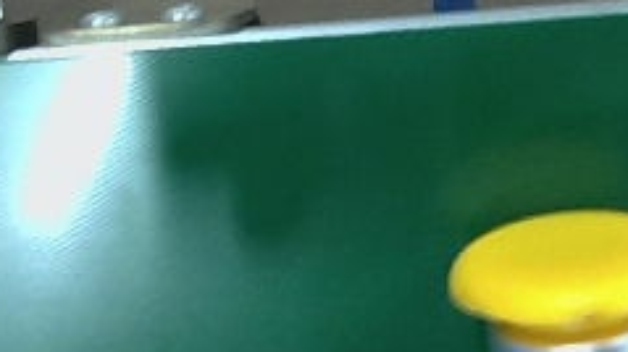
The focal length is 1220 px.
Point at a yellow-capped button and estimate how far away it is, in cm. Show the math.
Position in the image: (582, 271)
Edge pixels: (570, 211), (570, 340)
Apparent span = 340 − 211 = 129 px
Physical span ≈ 2.4 cm
Distance = focal length × physical span / apparent span = 1220 × 2.4 / 129 = 22.7 cm
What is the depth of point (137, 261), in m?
0.22
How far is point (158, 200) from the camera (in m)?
0.22
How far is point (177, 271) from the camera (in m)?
0.22
